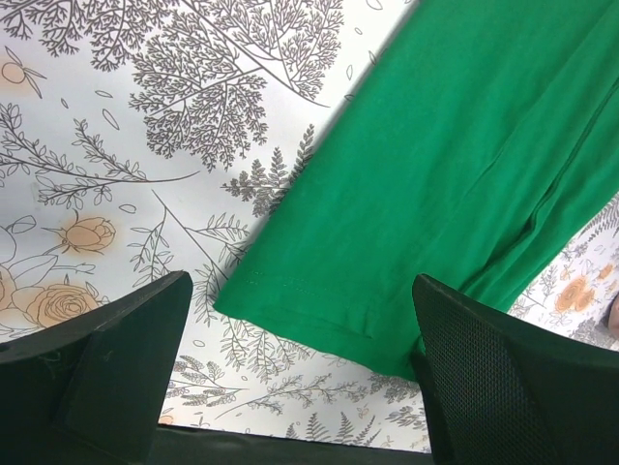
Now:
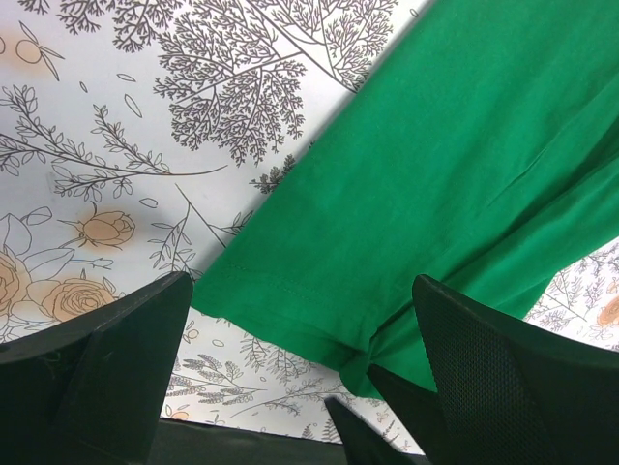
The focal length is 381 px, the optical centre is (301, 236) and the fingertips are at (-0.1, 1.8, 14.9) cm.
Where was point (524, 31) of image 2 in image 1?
[475, 47]
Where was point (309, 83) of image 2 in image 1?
[269, 95]
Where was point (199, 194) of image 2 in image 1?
[175, 199]
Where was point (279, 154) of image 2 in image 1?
[246, 159]
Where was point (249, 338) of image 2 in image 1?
[228, 337]
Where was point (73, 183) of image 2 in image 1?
[55, 192]
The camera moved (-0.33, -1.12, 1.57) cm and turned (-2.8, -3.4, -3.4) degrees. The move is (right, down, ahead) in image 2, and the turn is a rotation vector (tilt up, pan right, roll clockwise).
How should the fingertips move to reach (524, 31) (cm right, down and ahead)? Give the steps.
In image 1: (475, 47)
Lens distortion: small
Without the rotation = (475, 47) rotated by (2.8, 3.4, 3.4) degrees = (520, 29)
Shift in x = 520 - 524 = -4 px, too small to triangulate
Depth ≈ 17.5 cm
Right of the camera ≈ 10.4 cm
Down from the camera ≈ -9.5 cm
Offset = (right, down, depth) - fingertips = (10.4, -9.5, 17.5) - (-0.1, 1.8, 14.9) = (10.5, -11.3, 2.6) cm
Between the fingers? no
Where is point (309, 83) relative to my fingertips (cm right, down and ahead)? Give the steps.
In image 1: (269, 95)
Lens distortion: small, but the shift is too small to rely on once the turn is undone
Depth ≈ 15.5 cm
Right of the camera = (x - centre x) × depth / focal length = (309 - 301) × 15.5 / 381 = 0.3 cm
Down from the camera = (y - centre y) × depth / focal length = (83 - 236) × 15.5 / 381 = -6.2 cm
Offset = (right, down, depth) - fingertips = (0.3, -6.2, 15.5) - (-0.1, 1.8, 14.9) = (0.4, -8.0, 0.6) cm
Between the fingers? no
